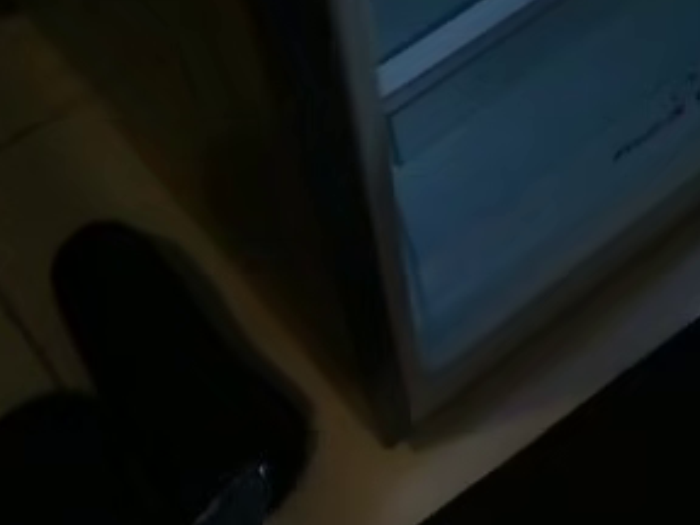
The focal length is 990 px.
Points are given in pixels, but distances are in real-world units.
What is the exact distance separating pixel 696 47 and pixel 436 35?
0.240 m

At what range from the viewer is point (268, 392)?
660 millimetres

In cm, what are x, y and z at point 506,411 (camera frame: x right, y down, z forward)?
(10.7, 10.2, 66.3)

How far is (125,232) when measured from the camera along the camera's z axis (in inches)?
27.77

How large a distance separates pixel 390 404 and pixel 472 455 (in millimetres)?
102

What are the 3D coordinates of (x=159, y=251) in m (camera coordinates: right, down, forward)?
(-0.126, -0.005, 0.702)

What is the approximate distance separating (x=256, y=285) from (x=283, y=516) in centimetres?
15.4

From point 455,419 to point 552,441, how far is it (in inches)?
2.67

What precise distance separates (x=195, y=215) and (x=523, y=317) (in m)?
0.224

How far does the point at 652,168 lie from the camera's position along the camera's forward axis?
60.9cm

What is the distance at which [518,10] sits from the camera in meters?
0.399

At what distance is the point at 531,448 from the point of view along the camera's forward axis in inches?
25.65

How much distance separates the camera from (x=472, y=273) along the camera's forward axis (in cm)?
55.2

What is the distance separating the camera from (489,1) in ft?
1.283

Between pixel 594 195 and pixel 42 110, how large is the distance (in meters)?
0.406

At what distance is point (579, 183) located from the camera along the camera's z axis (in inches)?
22.51

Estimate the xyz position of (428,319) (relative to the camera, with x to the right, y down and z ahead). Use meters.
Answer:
(0.044, 0.031, 0.541)

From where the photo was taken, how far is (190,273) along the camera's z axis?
69.6 cm
